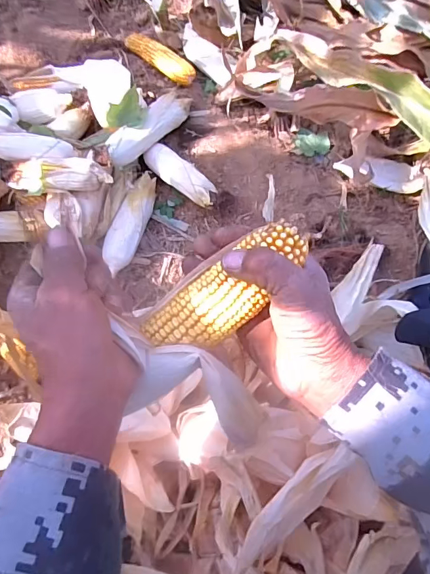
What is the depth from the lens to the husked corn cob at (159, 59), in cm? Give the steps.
Edge pixels: (128, 35), (192, 81)
Actual span across the line of sight ≈ 18.3 cm
Apparent span = √((192 − 128)² + (81 − 35)²) = 79 px
Focal length ≈ 410 px
Distance from the camera = focal length × actual span ÷ apparent span = 410 × 18.3 ÷ 79 = 95.0 cm
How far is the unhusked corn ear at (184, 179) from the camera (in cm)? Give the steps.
Edge pixels: (143, 154), (212, 203)
Actual span across the line of sight ≈ 17.2 cm
Apparent span = √((212 − 143)² + (203 − 154)²) = 85 px
Distance from the camera = focal length × actual span ÷ apparent span = 410 × 17.2 ÷ 85 = 83.0 cm
